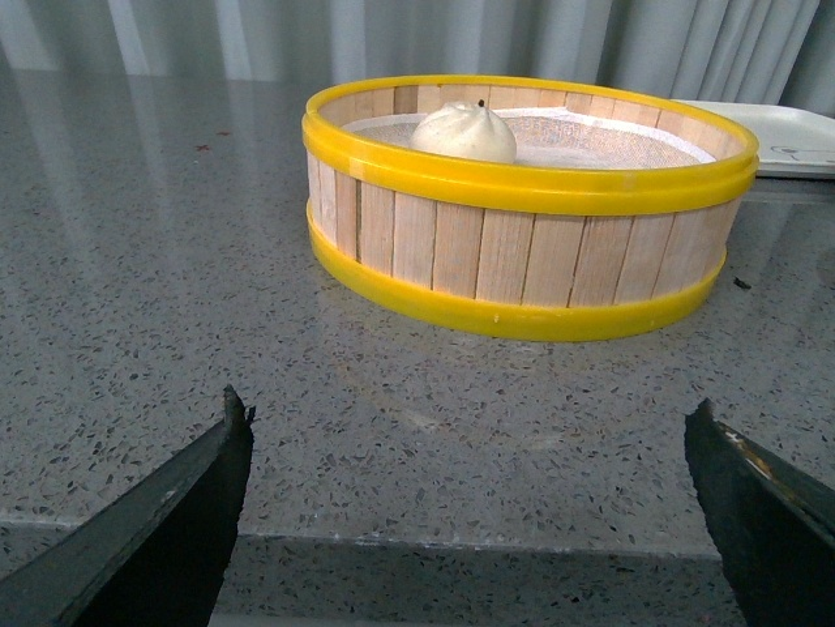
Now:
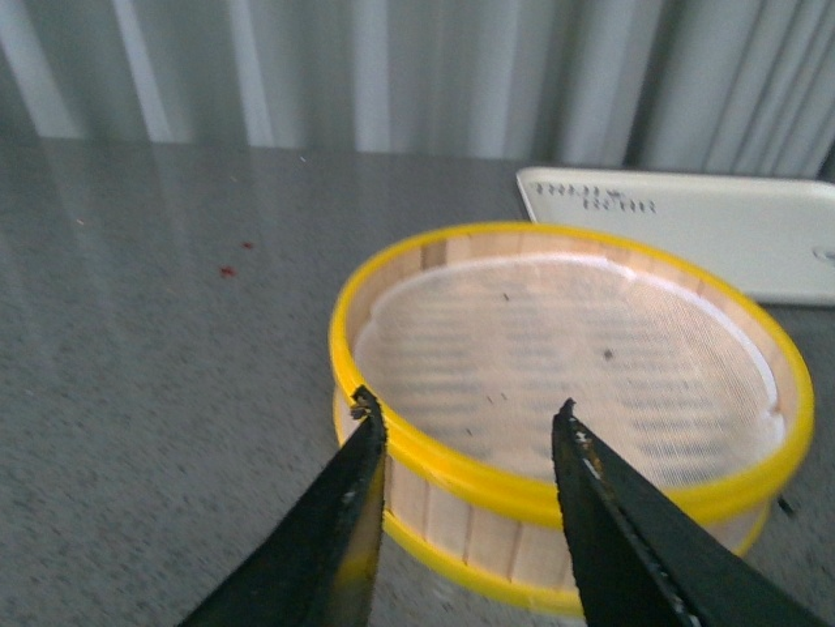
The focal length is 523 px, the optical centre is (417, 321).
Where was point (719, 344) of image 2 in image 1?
[677, 158]
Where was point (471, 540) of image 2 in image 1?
[437, 254]
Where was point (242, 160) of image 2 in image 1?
[219, 87]
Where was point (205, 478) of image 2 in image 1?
[177, 261]
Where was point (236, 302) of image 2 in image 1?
[212, 165]
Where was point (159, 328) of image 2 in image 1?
[134, 178]
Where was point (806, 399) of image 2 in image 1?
[753, 145]
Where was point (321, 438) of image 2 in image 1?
[294, 240]
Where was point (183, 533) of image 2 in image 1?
[153, 290]
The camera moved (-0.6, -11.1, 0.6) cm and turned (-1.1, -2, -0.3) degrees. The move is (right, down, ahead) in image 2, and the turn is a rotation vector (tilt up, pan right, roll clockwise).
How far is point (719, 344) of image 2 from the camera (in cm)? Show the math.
In image 1: (677, 158)
Lens distortion: small
With the camera's turn undone = (677, 158) rotated by (1.1, 2, 0.3) degrees = (703, 145)
Disparity in y = 145 - 344 = -199 px
Pixels from centre = 145 - 321 = -176 px
Depth = (focal length * move down - pixels from centre * move ahead) / disparity = (523 * (-11.1) - (-176) * 0.6) / (-199) = (-5805.3 - (-105.6)) / (-199) = -5699.7 / (-199) = 28.6 cm
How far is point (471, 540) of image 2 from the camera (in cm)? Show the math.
In image 1: (437, 254)
Lens distortion: small
With the camera's turn undone = (437, 254) rotated by (1.1, 2, 0.3) degrees = (456, 244)
Disparity in y = 244 - 540 = -296 px
Pixels from centre = 244 - 321 = -77 px
Depth = (focal length * move down - pixels from centre * move ahead) / disparity = (523 * (-11.1) - (-77) * 0.6) / (-296) = (-5805.3 - (-46.2)) / (-296) = -5759.1 / (-296) = 19.5 cm
